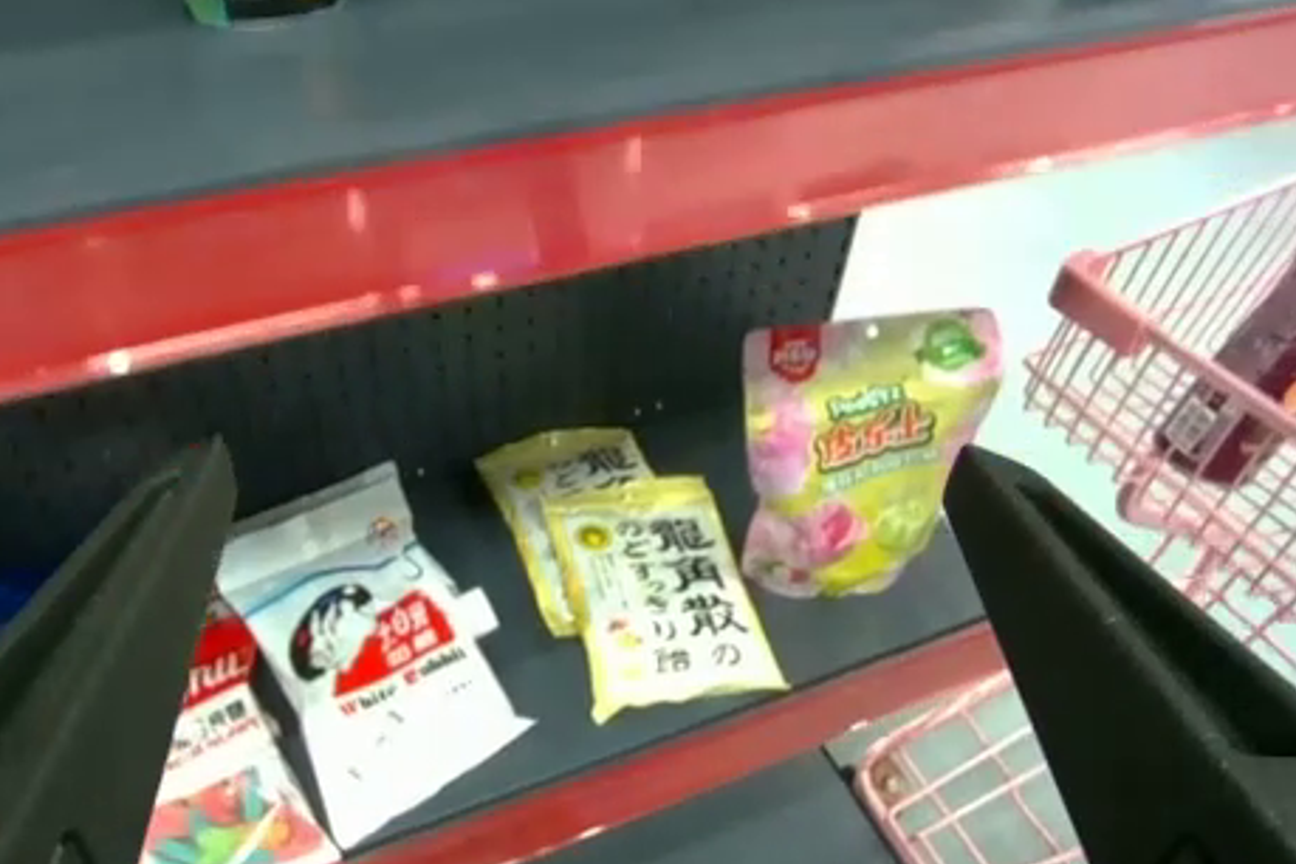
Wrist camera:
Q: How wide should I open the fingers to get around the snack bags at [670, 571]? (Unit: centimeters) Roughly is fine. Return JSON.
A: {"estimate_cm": 12}
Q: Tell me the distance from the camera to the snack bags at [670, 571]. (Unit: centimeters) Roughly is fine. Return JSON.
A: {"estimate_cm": 65}
